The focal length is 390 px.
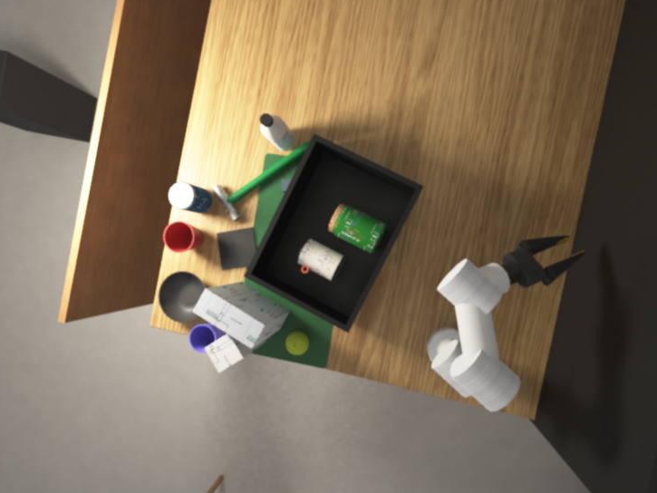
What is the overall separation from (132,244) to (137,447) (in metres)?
1.484

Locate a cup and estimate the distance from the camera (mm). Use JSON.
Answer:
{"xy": [182, 236], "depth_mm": 1150}

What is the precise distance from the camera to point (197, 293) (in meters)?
1.150

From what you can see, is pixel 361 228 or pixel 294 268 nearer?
pixel 361 228

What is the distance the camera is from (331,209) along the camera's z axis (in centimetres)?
109.3

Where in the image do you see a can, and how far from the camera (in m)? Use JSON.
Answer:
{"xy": [189, 198], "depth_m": 1.044}

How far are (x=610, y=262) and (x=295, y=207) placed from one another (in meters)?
0.750

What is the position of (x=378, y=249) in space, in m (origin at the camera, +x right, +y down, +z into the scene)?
(0.136, 0.008, 1.072)

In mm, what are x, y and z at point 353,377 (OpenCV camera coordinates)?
(131, 671, 2015)

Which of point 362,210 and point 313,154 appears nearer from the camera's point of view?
point 313,154

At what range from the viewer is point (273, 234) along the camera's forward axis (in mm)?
1021

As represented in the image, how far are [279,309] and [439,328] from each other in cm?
43.2

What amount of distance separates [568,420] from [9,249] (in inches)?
110.98

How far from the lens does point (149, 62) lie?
4.003 ft

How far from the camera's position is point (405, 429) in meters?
1.971

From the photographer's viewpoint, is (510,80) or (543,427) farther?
(510,80)

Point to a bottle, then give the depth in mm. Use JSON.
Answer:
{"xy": [277, 131], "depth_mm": 980}

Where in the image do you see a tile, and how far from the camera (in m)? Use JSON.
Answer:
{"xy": [236, 247], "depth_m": 1.133}

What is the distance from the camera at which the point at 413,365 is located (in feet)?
3.467

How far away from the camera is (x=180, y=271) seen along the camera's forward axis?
1.118 meters

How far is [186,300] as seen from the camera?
115.5 centimetres
